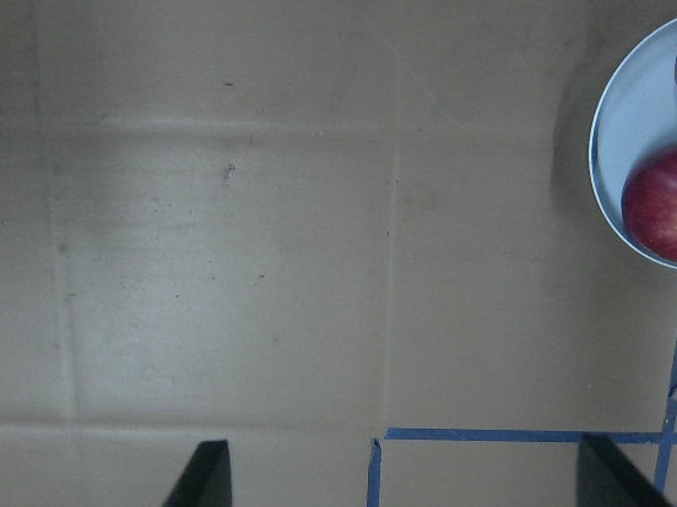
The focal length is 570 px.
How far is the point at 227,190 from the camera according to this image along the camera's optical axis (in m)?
0.417

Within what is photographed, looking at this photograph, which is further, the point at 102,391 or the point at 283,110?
the point at 102,391

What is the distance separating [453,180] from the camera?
1.350 ft

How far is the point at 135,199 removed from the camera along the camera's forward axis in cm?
42.0

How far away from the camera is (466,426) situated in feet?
1.493

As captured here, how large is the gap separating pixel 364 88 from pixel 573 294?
0.727 ft

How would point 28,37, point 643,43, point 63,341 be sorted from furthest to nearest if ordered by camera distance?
point 63,341 → point 28,37 → point 643,43

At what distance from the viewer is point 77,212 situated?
0.423 m

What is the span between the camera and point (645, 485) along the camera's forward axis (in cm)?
11.7

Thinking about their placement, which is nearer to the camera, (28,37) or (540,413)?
(28,37)

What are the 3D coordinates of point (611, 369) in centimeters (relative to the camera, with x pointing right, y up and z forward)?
(21.6, -9.2, 44.2)

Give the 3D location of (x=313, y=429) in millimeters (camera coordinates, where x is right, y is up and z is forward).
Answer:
(-20, -141, 459)

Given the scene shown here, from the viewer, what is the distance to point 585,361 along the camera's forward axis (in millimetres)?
441

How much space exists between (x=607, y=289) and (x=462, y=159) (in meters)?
0.152

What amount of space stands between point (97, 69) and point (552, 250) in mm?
353

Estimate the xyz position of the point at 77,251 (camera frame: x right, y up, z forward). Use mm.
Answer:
(-193, 1, 429)

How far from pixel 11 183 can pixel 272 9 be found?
0.743 ft

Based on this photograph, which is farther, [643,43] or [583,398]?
[583,398]

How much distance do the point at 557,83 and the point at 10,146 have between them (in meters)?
0.393

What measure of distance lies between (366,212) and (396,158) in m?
0.045

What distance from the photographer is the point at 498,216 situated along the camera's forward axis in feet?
1.367

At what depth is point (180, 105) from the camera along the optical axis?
1.325 ft

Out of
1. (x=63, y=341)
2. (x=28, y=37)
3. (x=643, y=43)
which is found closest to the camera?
(x=643, y=43)
